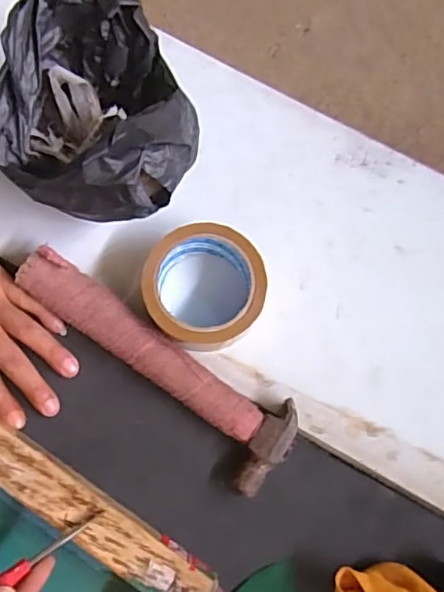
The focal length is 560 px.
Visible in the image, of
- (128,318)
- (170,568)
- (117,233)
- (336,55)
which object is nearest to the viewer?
(170,568)

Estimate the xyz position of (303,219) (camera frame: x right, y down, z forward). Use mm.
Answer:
(75, -70, 514)

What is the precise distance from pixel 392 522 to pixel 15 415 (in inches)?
12.40

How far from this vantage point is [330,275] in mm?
502

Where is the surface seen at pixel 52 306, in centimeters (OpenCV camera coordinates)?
(-14.0, 0.9, 45.7)

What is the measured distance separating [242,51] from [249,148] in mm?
125

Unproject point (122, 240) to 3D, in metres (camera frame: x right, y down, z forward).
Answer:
(-0.091, -0.051, 0.504)

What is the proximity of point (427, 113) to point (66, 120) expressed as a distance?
0.35m

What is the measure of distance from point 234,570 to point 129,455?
0.12m

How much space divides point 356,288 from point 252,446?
0.552 feet

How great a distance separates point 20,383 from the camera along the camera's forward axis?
1.460 ft

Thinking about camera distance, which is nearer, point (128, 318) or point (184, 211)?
point (128, 318)

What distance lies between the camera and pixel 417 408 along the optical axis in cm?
47.8

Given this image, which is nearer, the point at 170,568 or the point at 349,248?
the point at 170,568

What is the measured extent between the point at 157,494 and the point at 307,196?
293mm

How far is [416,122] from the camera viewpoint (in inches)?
21.96

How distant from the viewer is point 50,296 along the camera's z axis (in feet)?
1.49

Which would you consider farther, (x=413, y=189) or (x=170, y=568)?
(x=413, y=189)

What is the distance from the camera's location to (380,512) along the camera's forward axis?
0.45 metres

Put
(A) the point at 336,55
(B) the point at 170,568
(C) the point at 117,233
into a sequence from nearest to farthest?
(B) the point at 170,568 → (C) the point at 117,233 → (A) the point at 336,55

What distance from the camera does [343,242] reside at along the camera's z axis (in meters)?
0.51

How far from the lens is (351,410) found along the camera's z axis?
47.6 cm

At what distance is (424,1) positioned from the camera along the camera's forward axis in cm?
59.2
